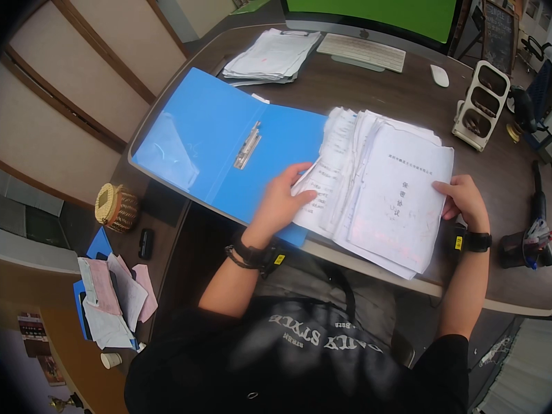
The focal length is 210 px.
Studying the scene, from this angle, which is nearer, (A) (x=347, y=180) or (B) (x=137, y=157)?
(A) (x=347, y=180)

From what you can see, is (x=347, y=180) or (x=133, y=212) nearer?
(x=347, y=180)

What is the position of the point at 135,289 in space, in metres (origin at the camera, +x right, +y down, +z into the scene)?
(-0.537, 0.307, 0.630)

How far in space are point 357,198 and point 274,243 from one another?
7.09 inches

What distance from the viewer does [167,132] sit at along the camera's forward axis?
1.597ft

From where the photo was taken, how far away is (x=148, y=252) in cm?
66.5

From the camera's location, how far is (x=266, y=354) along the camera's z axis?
8.97 inches

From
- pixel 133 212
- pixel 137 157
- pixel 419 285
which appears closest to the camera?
pixel 419 285

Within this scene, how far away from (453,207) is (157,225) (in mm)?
870

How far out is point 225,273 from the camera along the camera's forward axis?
0.363m

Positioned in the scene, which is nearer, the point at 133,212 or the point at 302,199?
the point at 302,199

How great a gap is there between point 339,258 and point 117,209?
2.415 feet

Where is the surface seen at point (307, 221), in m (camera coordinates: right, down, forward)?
(0.059, 0.027, 0.389)

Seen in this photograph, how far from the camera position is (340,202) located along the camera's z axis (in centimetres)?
40.1

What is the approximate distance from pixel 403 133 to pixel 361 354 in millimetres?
468

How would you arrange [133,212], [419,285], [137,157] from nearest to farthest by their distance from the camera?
[419,285]
[137,157]
[133,212]

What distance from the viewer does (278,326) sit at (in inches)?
12.13

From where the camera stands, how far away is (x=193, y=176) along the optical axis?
0.494 m

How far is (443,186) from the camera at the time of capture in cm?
32.6

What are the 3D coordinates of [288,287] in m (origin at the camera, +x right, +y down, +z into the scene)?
(0.030, 0.199, 0.499)

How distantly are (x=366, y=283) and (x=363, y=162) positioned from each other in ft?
1.032

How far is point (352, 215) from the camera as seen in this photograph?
383mm

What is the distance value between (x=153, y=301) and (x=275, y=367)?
61.2 centimetres
